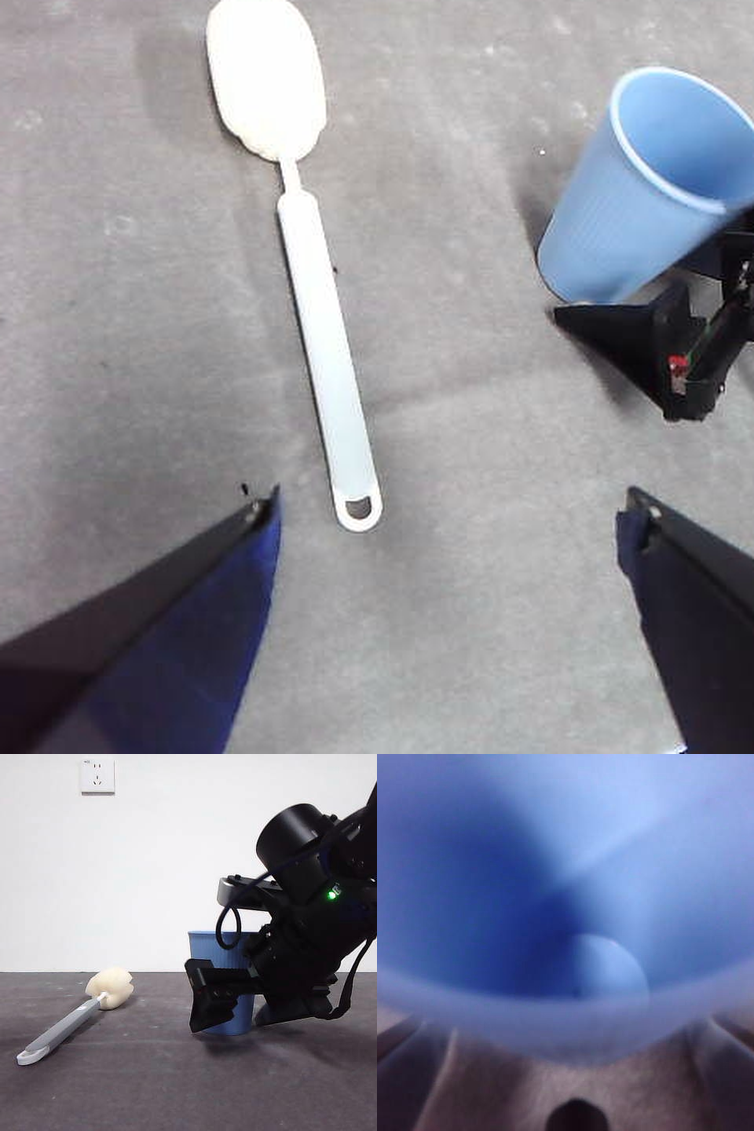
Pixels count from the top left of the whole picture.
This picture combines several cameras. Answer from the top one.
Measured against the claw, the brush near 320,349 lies left.
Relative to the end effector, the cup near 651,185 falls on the right.
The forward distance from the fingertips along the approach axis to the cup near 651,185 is 203 mm.
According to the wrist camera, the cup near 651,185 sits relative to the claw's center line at 34 mm up.
